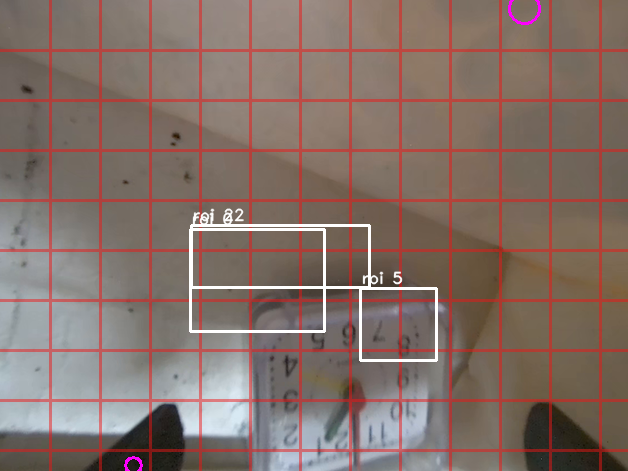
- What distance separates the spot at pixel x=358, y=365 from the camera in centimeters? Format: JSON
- {"result_cm": 13.3}
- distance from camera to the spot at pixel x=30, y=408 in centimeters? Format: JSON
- {"result_cm": 11.7}
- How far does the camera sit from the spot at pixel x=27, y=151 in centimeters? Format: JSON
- {"result_cm": 11.0}
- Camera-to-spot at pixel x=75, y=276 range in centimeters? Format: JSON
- {"result_cm": 11.6}
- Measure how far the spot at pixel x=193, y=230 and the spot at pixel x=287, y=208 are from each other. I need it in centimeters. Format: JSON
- {"result_cm": 3.0}
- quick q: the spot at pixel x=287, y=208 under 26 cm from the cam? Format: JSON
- {"result": true}
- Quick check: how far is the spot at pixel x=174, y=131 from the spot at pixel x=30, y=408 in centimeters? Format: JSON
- {"result_cm": 8.5}
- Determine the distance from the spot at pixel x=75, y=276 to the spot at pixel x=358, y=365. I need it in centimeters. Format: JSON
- {"result_cm": 9.2}
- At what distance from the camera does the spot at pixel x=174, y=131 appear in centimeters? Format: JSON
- {"result_cm": 11.7}
